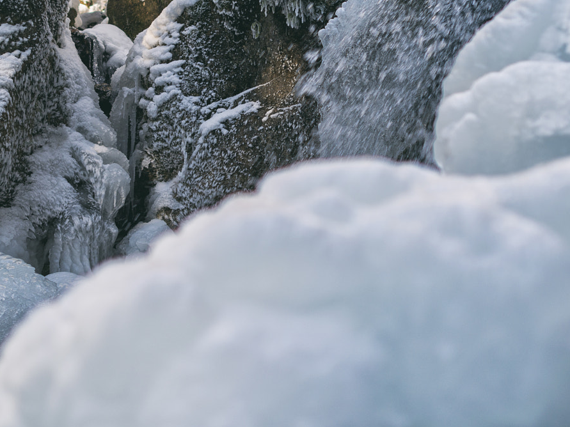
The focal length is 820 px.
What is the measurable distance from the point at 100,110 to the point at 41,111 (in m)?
1.00

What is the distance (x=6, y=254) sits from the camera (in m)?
5.82

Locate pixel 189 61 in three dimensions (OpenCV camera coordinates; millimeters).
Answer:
(-811, -1297, 6874)

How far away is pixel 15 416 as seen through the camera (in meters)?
1.11

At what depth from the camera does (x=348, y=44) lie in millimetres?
5746

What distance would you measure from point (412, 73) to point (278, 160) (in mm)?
1451

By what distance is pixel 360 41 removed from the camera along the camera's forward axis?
5.62 metres

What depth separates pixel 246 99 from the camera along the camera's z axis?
655 cm

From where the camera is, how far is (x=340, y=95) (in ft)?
18.9

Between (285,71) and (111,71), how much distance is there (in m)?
2.96

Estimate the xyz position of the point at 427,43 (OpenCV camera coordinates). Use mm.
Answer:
(907, -1090, 5135)

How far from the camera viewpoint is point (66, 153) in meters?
6.83

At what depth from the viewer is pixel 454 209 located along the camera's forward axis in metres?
1.16

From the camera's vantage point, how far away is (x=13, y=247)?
6.33 metres

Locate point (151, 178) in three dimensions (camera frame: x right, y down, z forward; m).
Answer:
(-1.16, -0.31, 7.17)

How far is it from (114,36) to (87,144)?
2507 mm
